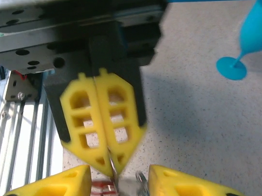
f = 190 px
Prompt: Sideways and up-down adjustment to point the claw at the blue cup located at column 251, row 30 (m)?
Response: 0.247 meters right and 0.042 meters up

Prompt: Ignoring left-right and up-down, how far ahead of the fingers along the gripper's pointing direction is the blue cup located at column 251, row 30 (m)?
Response: approximately 0.306 meters

